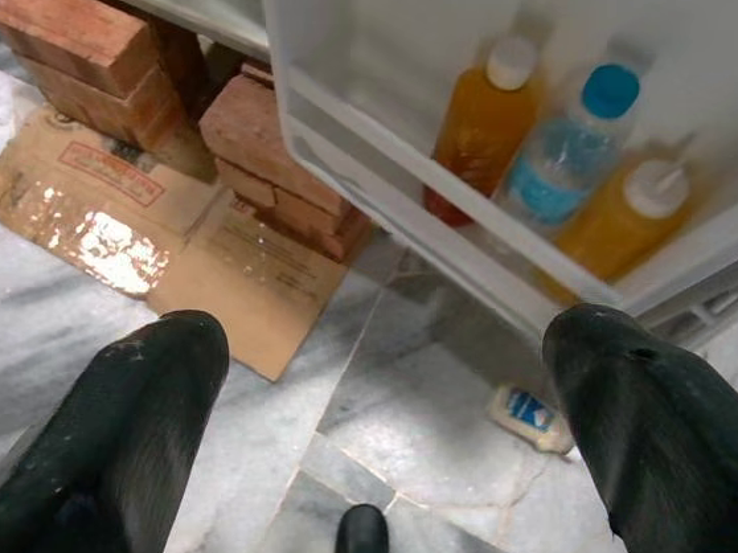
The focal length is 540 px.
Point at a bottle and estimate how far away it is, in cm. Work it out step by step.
Location: (493, 106)
Edge pixels: (455, 87), (528, 130)
Size in pixels = sqrt((528 - 455)^2 + (130 - 87)^2) = 85 px
Real size ≈ 6.0 cm
Distance = focal length * real size / size in pixels = 540 * 6.0 / 85 = 38.1 cm
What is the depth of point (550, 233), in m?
0.41
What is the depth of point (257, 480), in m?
0.70
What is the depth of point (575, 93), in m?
0.33
